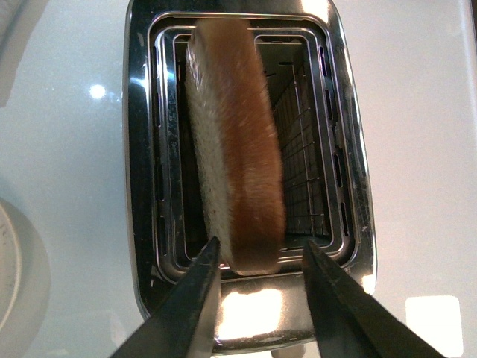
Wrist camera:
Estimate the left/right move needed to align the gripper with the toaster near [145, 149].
left: 6.3 centimetres
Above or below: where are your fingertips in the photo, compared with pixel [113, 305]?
above
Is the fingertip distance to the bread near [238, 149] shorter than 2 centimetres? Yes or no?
no
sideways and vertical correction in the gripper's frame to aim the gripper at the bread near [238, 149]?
left: 0.8 centimetres / up: 2.6 centimetres
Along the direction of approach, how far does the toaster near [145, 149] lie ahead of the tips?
roughly 8.4 centimetres
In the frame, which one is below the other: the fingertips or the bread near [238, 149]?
the fingertips
